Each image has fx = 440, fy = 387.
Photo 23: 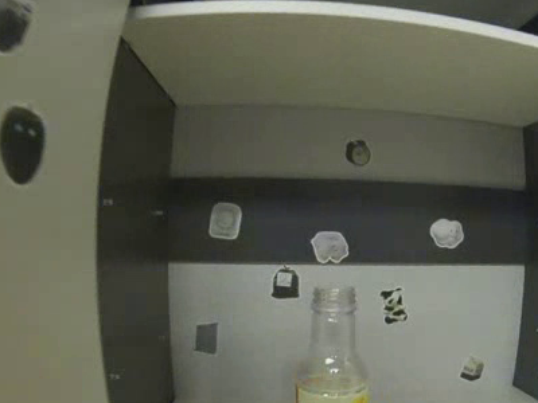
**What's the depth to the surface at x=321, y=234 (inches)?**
20.6

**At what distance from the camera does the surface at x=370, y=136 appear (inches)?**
21.6

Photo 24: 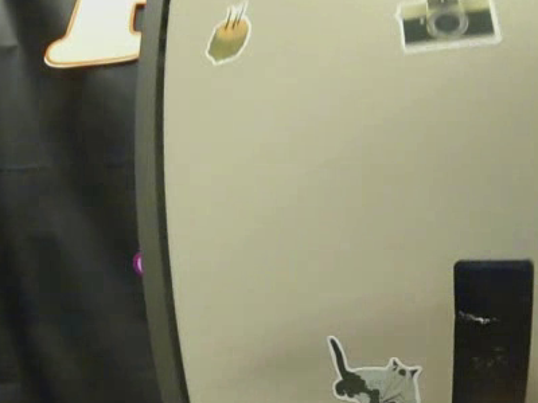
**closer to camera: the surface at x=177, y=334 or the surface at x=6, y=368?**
surface at x=177, y=334

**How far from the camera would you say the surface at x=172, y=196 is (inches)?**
10.8

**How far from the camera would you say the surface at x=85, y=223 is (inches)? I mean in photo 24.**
24.7

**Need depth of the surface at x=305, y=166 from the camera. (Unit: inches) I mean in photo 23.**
21.3

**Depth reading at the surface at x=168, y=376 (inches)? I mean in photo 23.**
18.9

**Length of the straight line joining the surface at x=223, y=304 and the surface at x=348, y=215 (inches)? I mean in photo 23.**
7.8

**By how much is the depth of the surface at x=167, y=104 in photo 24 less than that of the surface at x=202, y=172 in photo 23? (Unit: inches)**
10.1

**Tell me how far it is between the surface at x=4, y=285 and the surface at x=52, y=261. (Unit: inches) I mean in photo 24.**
3.7

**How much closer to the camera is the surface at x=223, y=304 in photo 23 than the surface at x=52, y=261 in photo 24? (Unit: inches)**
3.8

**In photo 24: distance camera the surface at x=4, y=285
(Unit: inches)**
22.7

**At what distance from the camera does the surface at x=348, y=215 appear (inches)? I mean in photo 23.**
20.8

